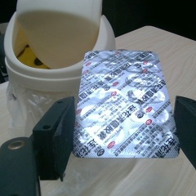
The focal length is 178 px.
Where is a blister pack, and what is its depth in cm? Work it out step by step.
Location: (124, 104)
Edges: (78, 103), (170, 104)
Apparent size = sqrt((170 - 78)^2 + (104 - 103)^2) = 92 px
Physical size: about 5.4 cm
Depth = focal length * physical size / apparent size = 178 * 5.4 / 92 = 10.4 cm
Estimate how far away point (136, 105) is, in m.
0.101
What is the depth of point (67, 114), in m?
0.084
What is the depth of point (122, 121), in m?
0.095
